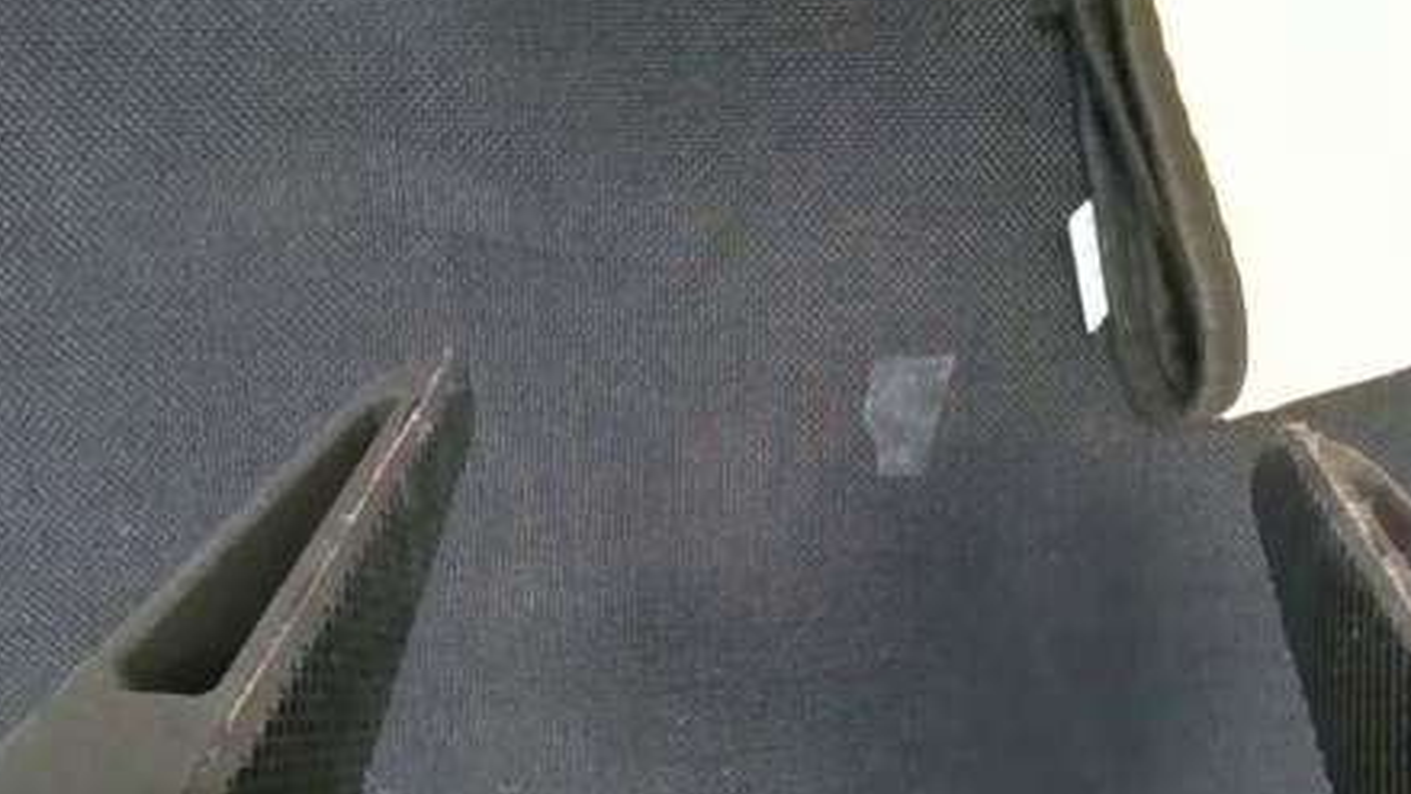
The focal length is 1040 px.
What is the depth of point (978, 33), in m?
0.209
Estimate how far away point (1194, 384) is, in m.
0.217
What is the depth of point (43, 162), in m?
0.188
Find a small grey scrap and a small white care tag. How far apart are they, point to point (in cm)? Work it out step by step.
Small grey scrap: at (911, 380), depth ≈ 22.0 cm
Small white care tag: at (1081, 226), depth ≈ 21.9 cm
Difference across the image ≈ 4.9 cm
Depth difference = 22.0 - 21.9 = 0.1 cm
Total distance = sqrt(difference across the image^2 + depth difference^2) = sqrt(4.9^2 + 0.1^2) = 4.9 cm
